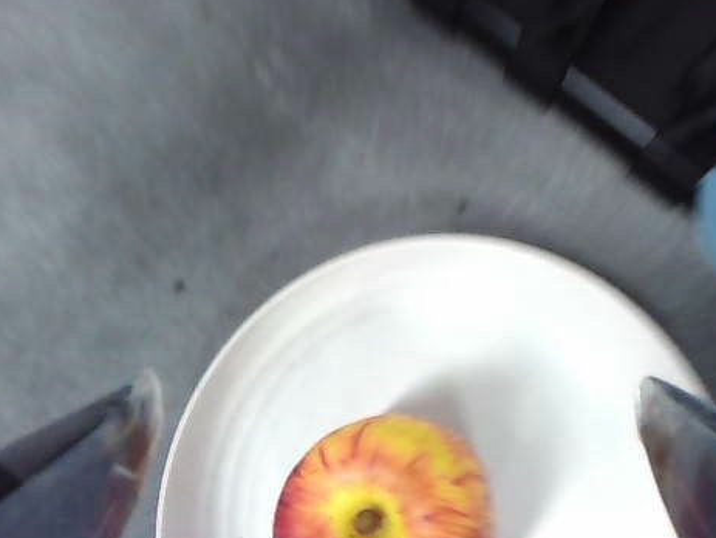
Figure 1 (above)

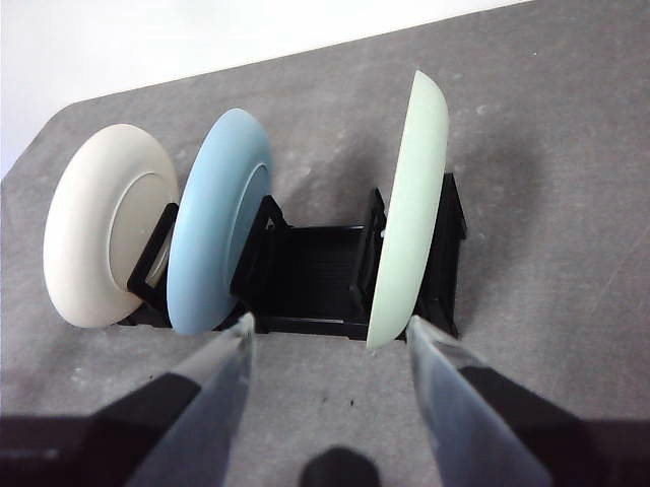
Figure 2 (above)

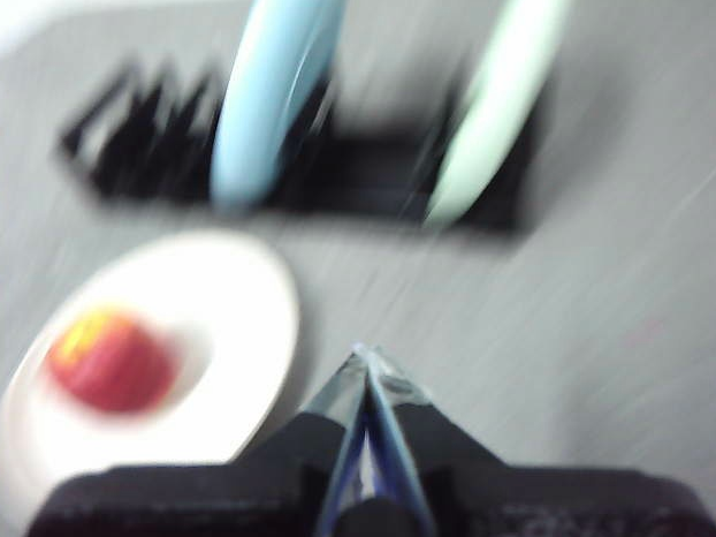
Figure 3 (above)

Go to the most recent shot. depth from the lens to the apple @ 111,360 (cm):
31.1
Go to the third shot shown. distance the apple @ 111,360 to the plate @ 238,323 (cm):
9.0
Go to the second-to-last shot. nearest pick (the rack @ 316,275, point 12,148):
rack @ 316,275
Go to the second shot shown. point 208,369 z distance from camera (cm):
9.7
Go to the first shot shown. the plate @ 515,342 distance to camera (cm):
25.9
